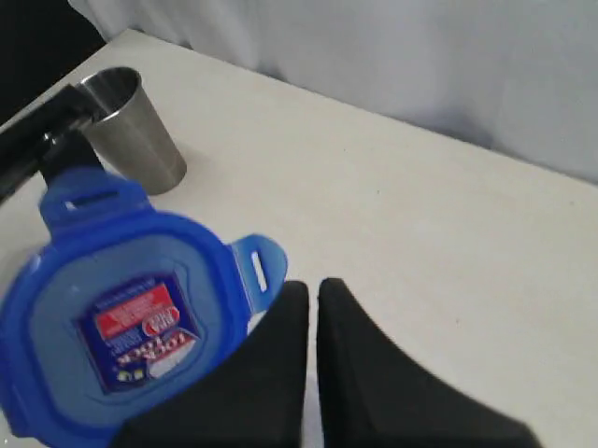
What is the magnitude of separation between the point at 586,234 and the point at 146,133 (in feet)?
1.337

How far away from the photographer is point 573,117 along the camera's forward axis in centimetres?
37.2

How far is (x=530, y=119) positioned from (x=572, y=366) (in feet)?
0.667

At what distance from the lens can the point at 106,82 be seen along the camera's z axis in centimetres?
48.1

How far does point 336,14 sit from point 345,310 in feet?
1.358

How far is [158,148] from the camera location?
49.1 centimetres

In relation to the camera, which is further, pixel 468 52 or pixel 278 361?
pixel 468 52

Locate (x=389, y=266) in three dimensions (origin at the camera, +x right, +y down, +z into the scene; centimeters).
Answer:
(7.8, 5.2, 39.6)

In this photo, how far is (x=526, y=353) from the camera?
32.8 cm

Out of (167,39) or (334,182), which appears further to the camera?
(167,39)

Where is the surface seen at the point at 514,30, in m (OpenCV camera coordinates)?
(0.162, -0.132, 0.349)

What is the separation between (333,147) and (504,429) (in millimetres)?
454

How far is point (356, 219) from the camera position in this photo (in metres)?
0.433

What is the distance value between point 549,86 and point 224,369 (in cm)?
37.8

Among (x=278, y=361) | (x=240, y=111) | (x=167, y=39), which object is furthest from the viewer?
(x=167, y=39)

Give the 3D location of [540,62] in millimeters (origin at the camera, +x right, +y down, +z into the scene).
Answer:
(184, -110, 354)

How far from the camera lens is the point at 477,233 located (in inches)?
15.46

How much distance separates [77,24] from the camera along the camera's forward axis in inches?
30.53

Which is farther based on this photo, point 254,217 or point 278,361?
point 254,217

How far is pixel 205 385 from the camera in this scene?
67mm

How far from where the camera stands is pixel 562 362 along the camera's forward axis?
1.045 ft

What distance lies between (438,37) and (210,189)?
27.4cm

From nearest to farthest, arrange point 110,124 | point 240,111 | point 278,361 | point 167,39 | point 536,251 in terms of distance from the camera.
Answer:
point 278,361 → point 536,251 → point 110,124 → point 240,111 → point 167,39
